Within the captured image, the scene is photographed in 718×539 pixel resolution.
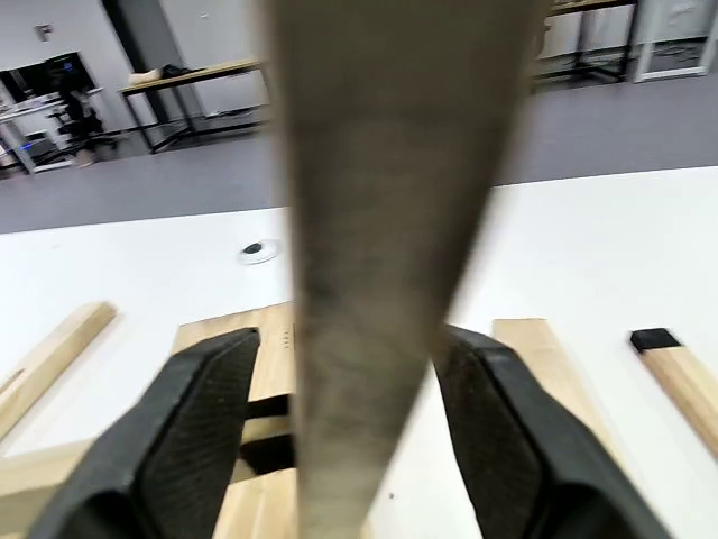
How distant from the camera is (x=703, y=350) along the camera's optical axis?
0.705ft

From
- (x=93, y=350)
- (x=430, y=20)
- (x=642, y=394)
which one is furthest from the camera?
(x=93, y=350)

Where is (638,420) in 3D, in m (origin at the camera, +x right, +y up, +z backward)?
(0.162, -0.069, -0.193)

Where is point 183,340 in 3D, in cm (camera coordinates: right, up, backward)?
(-15.3, -3.8, -30.6)

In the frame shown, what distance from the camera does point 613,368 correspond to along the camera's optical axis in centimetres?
21.7

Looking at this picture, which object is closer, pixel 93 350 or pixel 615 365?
pixel 615 365

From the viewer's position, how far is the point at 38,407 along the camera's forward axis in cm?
28.2

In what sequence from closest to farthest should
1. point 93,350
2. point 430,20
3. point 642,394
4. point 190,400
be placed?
point 430,20
point 190,400
point 642,394
point 93,350

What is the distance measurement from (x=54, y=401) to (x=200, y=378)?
1.037 feet

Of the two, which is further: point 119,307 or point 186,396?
point 119,307

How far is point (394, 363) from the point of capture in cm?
7.2

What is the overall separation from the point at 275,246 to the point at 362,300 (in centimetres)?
35.2

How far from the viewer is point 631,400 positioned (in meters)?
0.202

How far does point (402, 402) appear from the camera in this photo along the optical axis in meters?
0.080

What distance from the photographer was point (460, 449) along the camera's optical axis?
82 millimetres

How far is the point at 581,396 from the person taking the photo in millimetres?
200

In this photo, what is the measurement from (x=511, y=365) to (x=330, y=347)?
3.6 cm

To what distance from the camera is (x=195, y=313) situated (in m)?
0.333

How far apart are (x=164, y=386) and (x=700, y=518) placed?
0.773ft

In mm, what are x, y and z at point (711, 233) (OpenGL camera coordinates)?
(308, 56, -289)

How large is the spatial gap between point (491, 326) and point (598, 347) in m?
0.068

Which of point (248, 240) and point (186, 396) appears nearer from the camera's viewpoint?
point (186, 396)

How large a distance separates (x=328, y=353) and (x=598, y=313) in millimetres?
258
